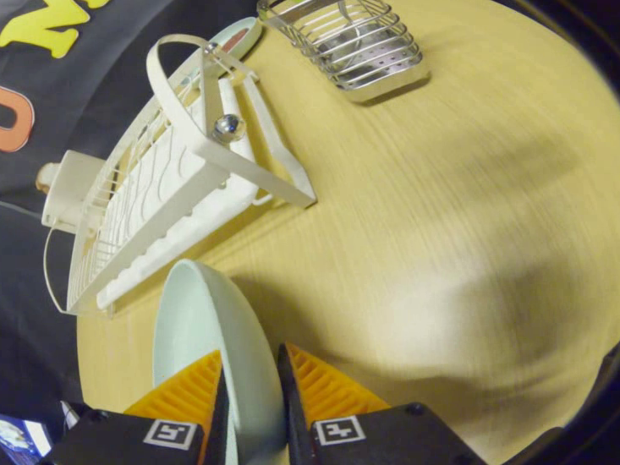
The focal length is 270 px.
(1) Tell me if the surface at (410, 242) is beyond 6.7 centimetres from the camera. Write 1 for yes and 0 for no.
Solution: 1
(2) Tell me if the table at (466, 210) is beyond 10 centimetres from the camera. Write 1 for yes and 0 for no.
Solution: 1
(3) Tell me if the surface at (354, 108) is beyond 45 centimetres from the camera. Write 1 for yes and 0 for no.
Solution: 0
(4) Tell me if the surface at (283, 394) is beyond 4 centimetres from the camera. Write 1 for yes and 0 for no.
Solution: 1
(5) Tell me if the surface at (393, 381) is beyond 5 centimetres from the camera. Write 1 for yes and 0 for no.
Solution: 1
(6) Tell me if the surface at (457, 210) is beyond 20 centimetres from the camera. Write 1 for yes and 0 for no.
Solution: 0
